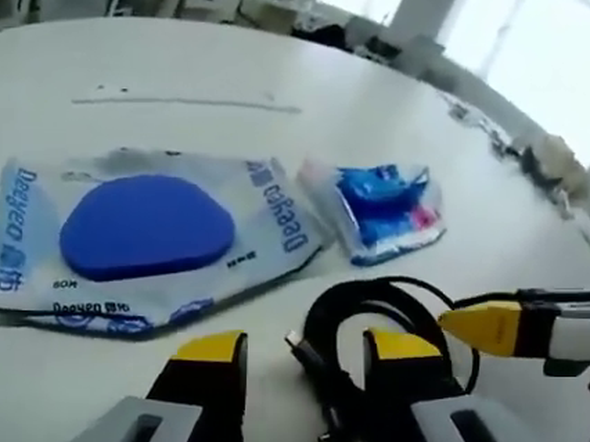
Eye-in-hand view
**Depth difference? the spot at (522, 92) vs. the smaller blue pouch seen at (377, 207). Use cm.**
128.4 centimetres

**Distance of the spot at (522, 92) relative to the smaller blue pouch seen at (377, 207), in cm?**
225.8 centimetres

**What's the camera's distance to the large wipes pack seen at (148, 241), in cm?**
15.1 centimetres

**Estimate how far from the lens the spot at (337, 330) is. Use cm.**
16.3 centimetres

